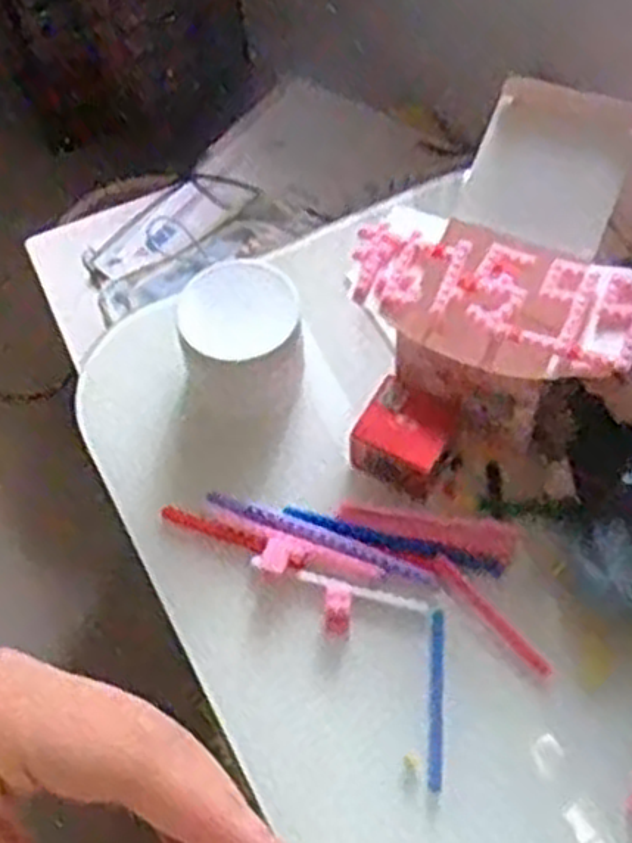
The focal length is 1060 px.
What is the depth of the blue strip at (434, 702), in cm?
60.5
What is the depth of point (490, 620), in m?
0.619
